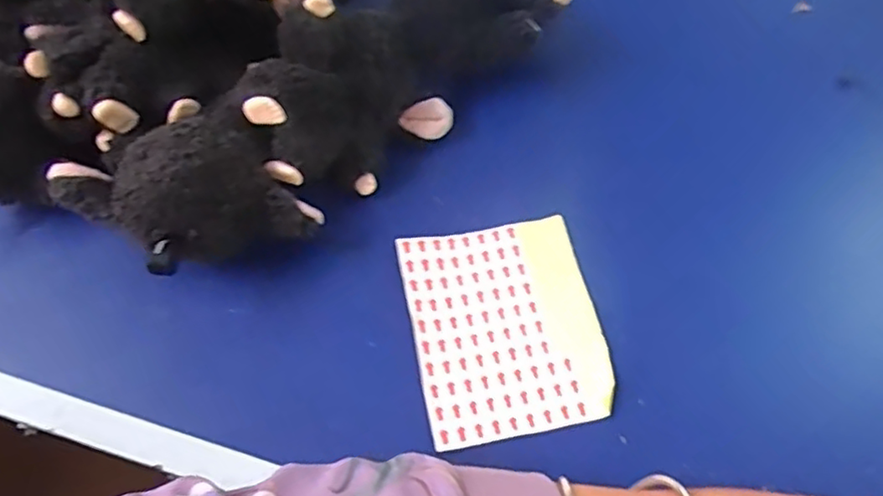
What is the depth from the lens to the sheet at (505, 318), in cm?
35.8
